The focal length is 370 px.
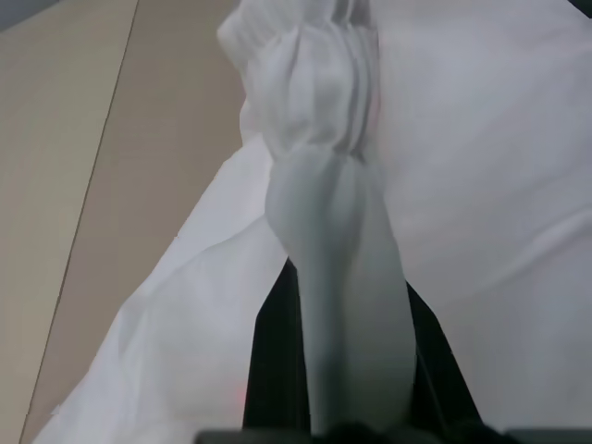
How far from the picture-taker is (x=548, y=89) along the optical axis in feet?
0.637

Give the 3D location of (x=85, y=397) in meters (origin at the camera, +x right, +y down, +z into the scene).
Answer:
(-0.105, 0.090, 0.185)

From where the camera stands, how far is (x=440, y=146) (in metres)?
0.180

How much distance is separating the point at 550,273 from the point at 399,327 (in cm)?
11.9

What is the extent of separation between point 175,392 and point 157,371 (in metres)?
0.014

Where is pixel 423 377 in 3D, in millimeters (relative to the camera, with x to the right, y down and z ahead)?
(23, 27, 61)

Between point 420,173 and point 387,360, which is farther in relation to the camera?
point 420,173

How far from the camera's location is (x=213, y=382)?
0.160 meters

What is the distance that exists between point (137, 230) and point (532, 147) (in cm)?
25.4

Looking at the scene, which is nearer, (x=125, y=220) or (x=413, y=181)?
(x=413, y=181)

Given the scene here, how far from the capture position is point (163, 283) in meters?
0.198

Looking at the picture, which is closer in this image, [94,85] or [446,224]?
[446,224]

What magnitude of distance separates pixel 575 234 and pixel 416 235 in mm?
74

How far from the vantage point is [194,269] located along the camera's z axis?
18.9 centimetres

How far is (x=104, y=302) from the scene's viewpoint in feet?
0.827

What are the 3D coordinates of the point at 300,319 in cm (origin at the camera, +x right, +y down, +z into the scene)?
(0.2, 1.7, 6.5)

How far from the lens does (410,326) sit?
6.5 cm

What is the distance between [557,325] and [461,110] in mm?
110

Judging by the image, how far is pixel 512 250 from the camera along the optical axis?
150 mm

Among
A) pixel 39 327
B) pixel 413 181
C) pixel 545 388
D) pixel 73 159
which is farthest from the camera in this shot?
pixel 73 159

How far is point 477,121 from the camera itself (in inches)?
7.09

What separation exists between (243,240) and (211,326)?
4.5cm

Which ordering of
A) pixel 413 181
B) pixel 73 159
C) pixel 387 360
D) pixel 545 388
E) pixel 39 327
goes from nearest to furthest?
pixel 387 360
pixel 545 388
pixel 413 181
pixel 39 327
pixel 73 159
